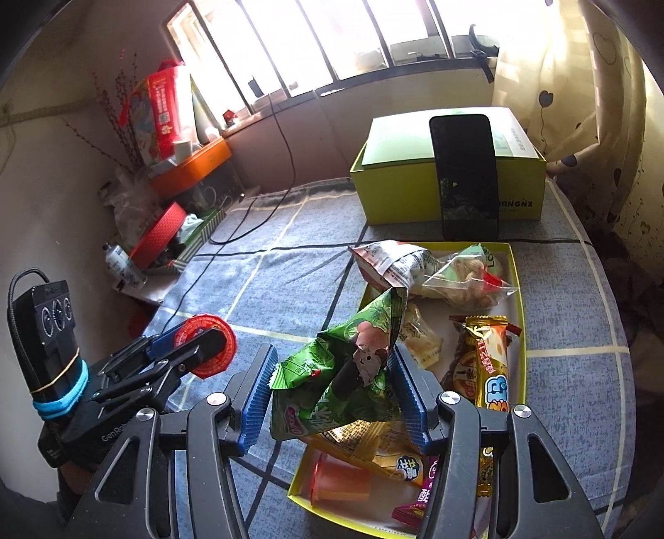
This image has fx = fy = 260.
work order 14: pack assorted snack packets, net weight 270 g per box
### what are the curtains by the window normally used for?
blocking light and giving privacy

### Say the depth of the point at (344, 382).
Roughly 0.093 m.

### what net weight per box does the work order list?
the work order lists 270 g per box.

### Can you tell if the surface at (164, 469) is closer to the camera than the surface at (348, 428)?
Yes.

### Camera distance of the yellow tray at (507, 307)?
Roughly 0.202 m.

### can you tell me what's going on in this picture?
a gripper with blue-padded fingers is holding a green packet above a yellow-edged box of snacks on a table with a blue checked cloth, with another gripper off to the left and a window behind.

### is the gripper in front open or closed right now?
partly closed, around a green packet

